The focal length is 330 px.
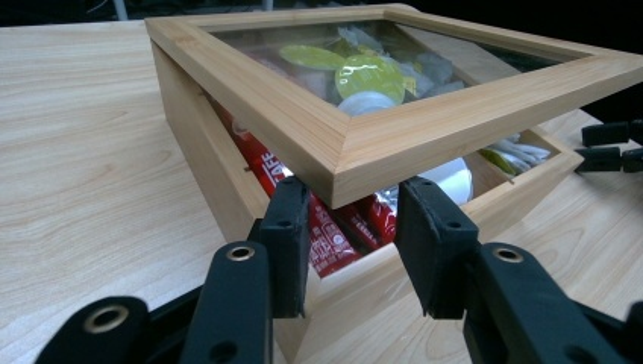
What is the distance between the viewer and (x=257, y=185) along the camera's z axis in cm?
16.1

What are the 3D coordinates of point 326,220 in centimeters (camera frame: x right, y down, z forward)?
(0.2, 1.8, 15.8)

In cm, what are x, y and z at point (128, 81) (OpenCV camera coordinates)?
(-18.6, -9.8, 31.5)

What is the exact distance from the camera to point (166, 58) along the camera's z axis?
8.69 inches

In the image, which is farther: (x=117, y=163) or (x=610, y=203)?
(x=610, y=203)

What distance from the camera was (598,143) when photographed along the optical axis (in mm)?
375

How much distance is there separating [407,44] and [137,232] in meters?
0.26

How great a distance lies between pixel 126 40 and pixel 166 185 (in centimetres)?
22.5

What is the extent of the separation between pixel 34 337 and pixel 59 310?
15mm

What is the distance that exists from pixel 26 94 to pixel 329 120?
31.4 cm

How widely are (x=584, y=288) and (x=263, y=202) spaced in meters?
0.26

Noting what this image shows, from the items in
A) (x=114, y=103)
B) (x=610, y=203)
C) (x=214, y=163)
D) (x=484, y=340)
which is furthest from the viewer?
(x=610, y=203)

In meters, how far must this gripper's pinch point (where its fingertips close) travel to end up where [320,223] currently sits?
0.05

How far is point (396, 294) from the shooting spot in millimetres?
196

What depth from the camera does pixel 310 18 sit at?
0.925ft

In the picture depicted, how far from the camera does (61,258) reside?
19.3cm

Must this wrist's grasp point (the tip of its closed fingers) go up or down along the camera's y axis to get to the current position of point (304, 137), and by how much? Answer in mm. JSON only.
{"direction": "up", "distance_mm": 20}

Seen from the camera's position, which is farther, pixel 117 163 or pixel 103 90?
pixel 103 90

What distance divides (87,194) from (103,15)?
1.82 m

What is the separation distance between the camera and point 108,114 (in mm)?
280

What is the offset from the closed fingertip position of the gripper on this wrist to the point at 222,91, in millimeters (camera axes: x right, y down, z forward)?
(-51, -45, 24)

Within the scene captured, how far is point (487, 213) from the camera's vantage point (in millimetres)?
185

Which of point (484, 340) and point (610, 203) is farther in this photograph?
point (610, 203)

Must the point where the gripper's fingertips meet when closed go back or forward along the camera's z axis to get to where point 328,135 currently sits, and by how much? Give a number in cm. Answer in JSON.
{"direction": "back", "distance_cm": 2.2}

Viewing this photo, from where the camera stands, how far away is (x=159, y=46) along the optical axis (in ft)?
0.74

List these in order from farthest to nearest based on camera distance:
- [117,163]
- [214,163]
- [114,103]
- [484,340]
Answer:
[114,103] > [117,163] > [214,163] > [484,340]

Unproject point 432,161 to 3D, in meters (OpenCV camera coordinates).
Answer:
(0.033, -0.006, 0.098)
